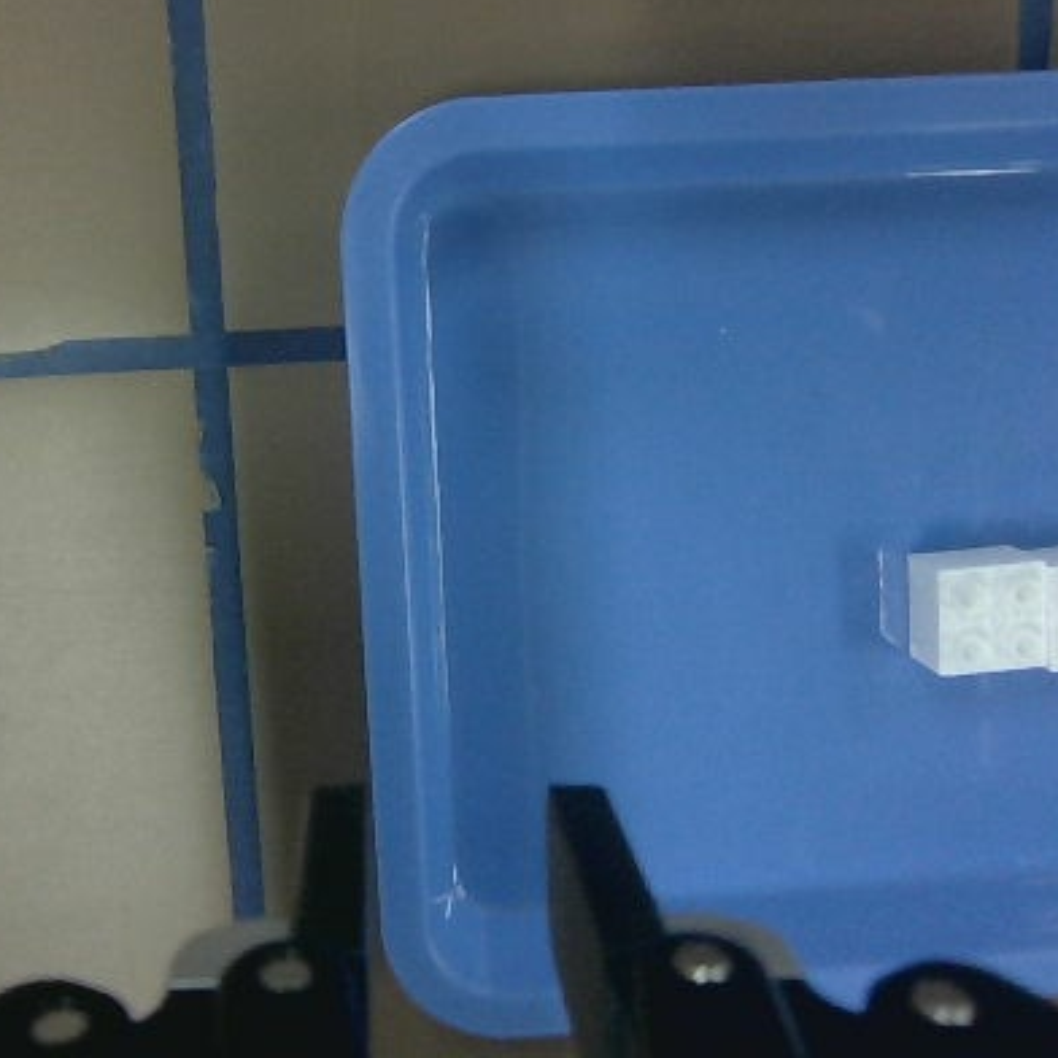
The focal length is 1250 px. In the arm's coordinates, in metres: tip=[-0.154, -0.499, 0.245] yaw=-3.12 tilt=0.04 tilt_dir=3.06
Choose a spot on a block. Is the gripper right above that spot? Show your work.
Block: pixel (978, 600)
Where the gripper would land: (373, 535)
Gap right in the picture ≈ 0.189 m
Gap up in the picture ≈ -0.027 m
Picture right, in the arm's axes = (cos(yaw), sin(yaw)) = (cos(-3.12), sin(-3.12)) = (-1.000, -0.022)
Picture up, in the arm's axes = (-sin(yaw), cos(yaw)) = (0.022, -1.000)
Move = gap right × picture right + gap up × picture up = 0.189 × (-1.000, -0.022) + (-0.027) × (0.022, -1.000) = (-0.190, 0.023) m
New position = tip + move = (-0.154, -0.499) + (-0.190, 0.023) = (-0.344, -0.476) m
Length of the move = √((-0.190)² + 0.023²) = 0.191 m
Lined up (within 0.02 m)? 0.191 ≥ 0.02, so no
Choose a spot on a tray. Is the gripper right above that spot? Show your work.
Tray: pixel (703, 354)
Where the gripper would land: (373, 535)
Gap right in the picture ≈ 0.107 m
Gap up in the picture ≈ 0.050 m
Picture right, in the arm's axes = (cos(yaw), sin(yaw)) = (cos(-3.12), sin(-3.12)) = (-1.000, -0.022)
Picture up, in the arm's axes = (-sin(yaw), cos(yaw)) = (0.022, -1.000)
Move = gap right × picture right + gap up × picture up = 0.107 × (-1.000, -0.022) + 0.050 × (0.022, -1.000) = (-0.106, -0.052) m
New position = tip + move = (-0.154, -0.499) + (-0.106, -0.052) = (-0.260, -0.551) m
Length of the move = √((-0.106)² + (-0.052)²) = 0.118 m
Lined up (within 0.02 m)? 0.118 ≥ 0.02, so no
